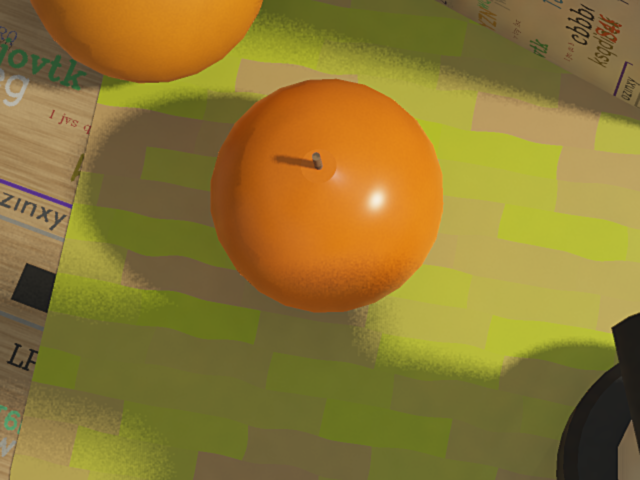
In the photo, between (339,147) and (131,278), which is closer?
(339,147)

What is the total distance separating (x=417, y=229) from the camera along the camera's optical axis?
1.470ft

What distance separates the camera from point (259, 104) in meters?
0.459

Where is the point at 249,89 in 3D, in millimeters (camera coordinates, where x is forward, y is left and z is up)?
(517, 25, 53)

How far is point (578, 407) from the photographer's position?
0.452m

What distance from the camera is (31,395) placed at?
498 mm

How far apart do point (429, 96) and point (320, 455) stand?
0.425ft

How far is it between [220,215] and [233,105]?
73mm

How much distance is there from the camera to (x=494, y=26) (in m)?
0.509

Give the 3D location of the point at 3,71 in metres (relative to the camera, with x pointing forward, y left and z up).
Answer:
(0.526, 0.113, 0.060)

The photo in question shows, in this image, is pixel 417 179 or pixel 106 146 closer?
pixel 417 179

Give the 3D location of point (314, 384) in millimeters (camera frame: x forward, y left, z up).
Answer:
(491, 2, -48)

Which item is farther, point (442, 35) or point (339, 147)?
point (442, 35)

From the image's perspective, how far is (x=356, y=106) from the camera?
0.447m

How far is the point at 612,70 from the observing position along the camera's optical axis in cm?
48.6

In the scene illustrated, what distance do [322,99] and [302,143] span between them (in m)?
0.017

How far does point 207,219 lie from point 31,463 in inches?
3.99

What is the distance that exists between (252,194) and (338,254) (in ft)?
0.104

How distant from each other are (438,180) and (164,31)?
98 millimetres

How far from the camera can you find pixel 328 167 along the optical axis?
0.437 m

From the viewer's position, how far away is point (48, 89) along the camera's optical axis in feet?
1.717
